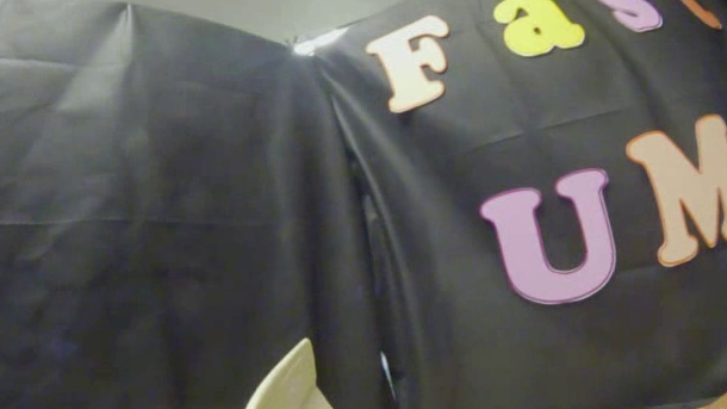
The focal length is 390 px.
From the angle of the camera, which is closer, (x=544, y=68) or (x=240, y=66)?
(x=544, y=68)

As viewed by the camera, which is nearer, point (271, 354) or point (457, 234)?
point (271, 354)

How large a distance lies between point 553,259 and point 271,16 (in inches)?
54.10

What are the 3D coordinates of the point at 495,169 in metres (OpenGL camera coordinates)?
(0.366, 0.120, -1.040)

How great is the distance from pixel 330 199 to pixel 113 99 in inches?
25.43

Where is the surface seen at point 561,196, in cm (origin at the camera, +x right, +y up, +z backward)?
(51.2, 5.0, -91.1)

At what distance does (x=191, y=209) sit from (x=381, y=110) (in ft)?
2.580

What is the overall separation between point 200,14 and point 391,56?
0.692 meters

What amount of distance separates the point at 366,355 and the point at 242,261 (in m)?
0.418

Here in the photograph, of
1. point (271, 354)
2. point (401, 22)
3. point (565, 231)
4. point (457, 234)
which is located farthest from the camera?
point (401, 22)

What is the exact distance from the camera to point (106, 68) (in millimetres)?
766

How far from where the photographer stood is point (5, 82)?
55.3cm

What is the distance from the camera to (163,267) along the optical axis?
67.1 centimetres

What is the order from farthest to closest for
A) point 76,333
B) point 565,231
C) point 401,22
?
point 401,22 → point 565,231 → point 76,333

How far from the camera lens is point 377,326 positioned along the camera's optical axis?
997 mm

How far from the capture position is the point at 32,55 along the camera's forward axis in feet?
2.055

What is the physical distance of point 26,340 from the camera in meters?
0.421

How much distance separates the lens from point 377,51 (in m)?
1.373

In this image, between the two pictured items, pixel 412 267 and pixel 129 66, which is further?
pixel 412 267

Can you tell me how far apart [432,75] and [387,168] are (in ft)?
1.284

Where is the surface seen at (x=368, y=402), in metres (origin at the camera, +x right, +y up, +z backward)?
(0.040, -0.549, -0.855)

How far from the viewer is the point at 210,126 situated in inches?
36.07

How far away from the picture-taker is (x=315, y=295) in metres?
0.935
